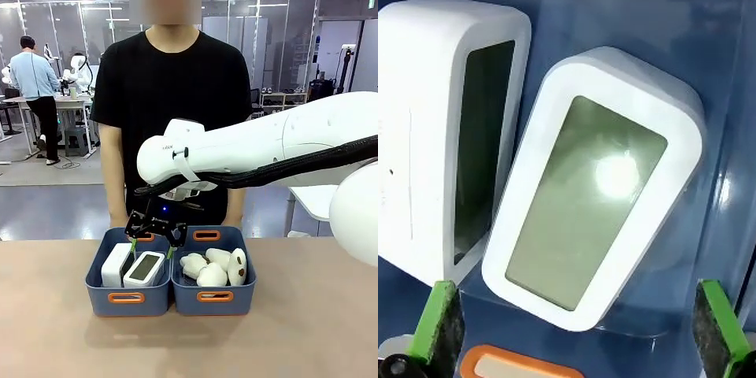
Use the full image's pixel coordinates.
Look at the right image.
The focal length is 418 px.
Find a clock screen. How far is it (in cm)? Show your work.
Location: (590, 197)
Opposite edges: (538, 185), (621, 226)
Apparent size = sqrt((621 - 538)^2 + (226 - 185)^2) = 93 px
True size ≈ 4.0 cm
Distance from the camera = focal length * true size / apparent size = 418 * 4.0 / 93 = 18.0 cm
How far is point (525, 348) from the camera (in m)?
0.254
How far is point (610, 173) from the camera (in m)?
0.171
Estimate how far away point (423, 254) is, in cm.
18.4
